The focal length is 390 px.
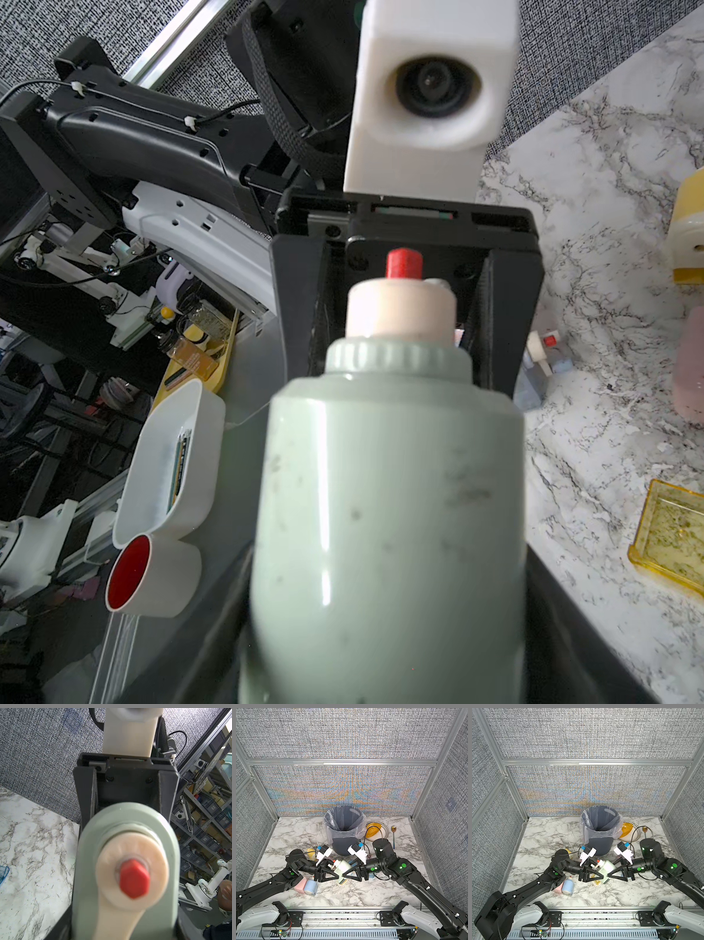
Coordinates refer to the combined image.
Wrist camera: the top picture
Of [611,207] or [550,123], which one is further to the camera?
[550,123]

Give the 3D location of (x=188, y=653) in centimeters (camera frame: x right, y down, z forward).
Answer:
(-2.6, 4.5, 6.7)

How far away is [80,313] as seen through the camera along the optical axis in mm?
1275

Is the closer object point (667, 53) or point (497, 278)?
point (497, 278)

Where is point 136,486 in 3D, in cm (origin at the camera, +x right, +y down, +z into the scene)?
(-35.7, 20.9, 70.2)

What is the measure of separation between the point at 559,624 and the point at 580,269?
44.1 centimetres

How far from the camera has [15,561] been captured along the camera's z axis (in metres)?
0.787

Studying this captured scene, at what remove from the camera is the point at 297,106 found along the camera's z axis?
0.177 metres

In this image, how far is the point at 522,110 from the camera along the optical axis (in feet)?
2.121

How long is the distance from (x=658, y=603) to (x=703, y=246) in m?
0.259

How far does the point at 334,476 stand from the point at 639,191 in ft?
1.732

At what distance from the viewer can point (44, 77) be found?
576 mm

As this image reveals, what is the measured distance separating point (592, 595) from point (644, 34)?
0.768 meters

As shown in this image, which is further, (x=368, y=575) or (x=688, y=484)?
(x=688, y=484)

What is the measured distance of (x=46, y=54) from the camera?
55.8cm

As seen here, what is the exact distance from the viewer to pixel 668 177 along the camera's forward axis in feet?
1.347

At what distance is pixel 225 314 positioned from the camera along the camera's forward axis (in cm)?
90.5
